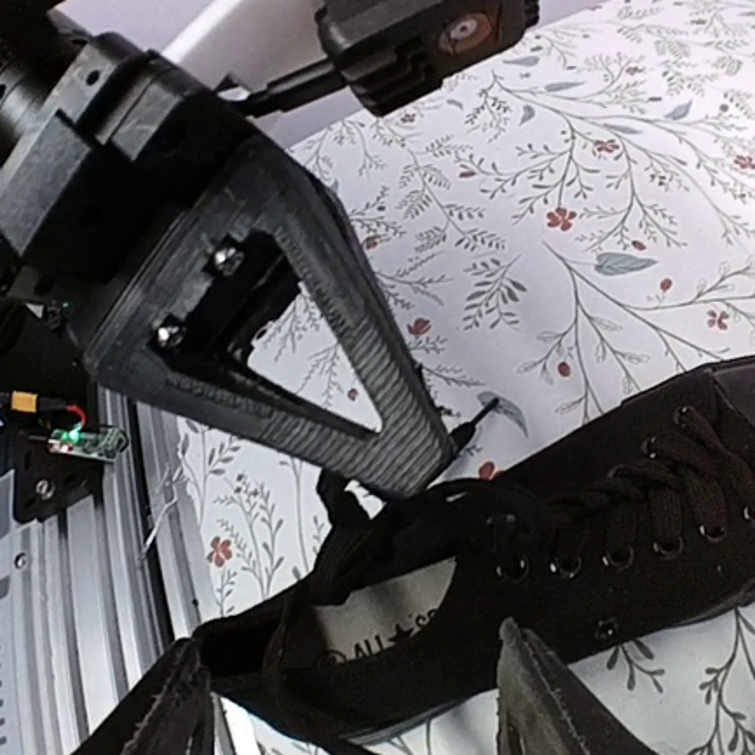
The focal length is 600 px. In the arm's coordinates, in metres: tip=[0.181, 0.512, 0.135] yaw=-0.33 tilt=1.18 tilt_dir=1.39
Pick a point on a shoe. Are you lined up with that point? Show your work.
Shoe: pixel (659, 518)
Where the gripper would land if it went straight down: (462, 711)
Error right in the picture: about 0.070 m
Error up in the picture: about 0.043 m
Picture right, in the arm's axes = (cos(yaw), sin(yaw)) = (cos(-0.33), sin(-0.33)) = (0.946, -0.324)
Picture up, in the arm's axes = (-sin(yaw), cos(yaw)) = (0.324, 0.946)
Move = error right * picture right + error up * picture up = 0.070 * (0.946, -0.324) + 0.043 * (0.324, 0.946) = (0.080, 0.018) m
Target = tip + move = (0.181, 0.512) + (0.080, 0.018) = (0.261, 0.530) m
Length of the move = sqrt(0.080^2 + 0.018^2) = 0.082 m
Lined up (within 0.02 m)? 0.082 >= 0.02, so no
